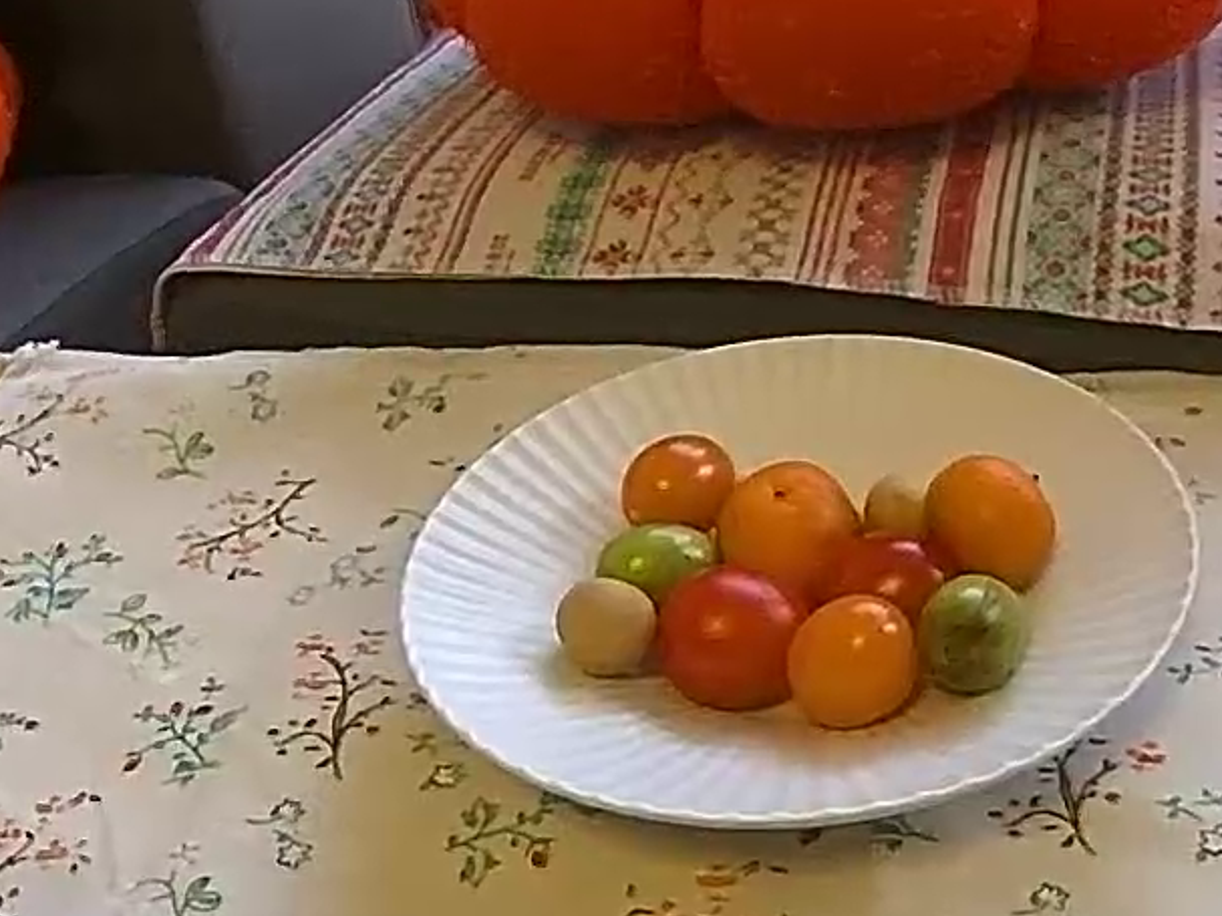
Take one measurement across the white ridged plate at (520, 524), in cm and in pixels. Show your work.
Physical span: about 21.0 cm
Edges: (403, 581), (1194, 581)
Span in the image = 1194 - 403 = 791 px
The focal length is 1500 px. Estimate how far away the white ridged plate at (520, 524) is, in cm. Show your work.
Distance from the camera = focal length * physical span / span in the image = 1500 * 21.0 / 791 = 39.8 cm
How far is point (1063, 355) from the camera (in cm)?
49.7
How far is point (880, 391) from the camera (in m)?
0.457
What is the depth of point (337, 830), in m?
0.392
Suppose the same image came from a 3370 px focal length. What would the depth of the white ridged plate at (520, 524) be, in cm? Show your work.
Distance from the camera = focal length * physical span / span in the image = 3370 * 21.0 / 791 = 89.5 cm
